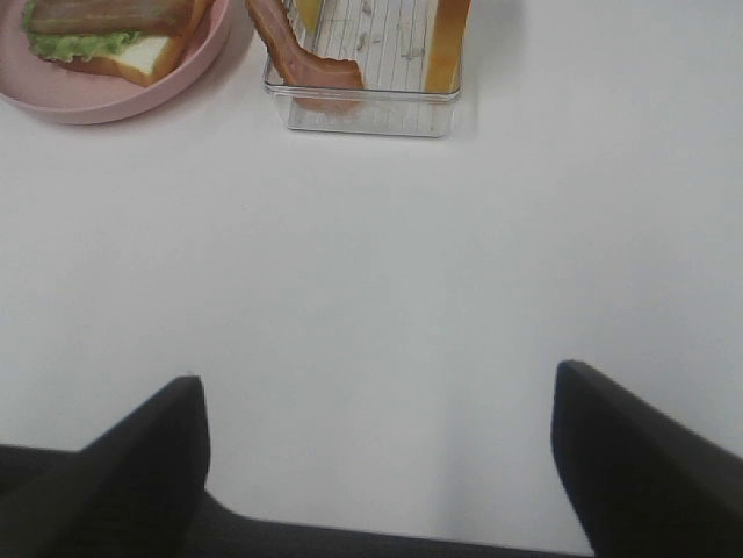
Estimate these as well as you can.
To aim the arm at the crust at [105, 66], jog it 19.3 centimetres left and 4.9 centimetres up.
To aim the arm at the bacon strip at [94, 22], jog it 20.1 centimetres left and 8.0 centimetres up.
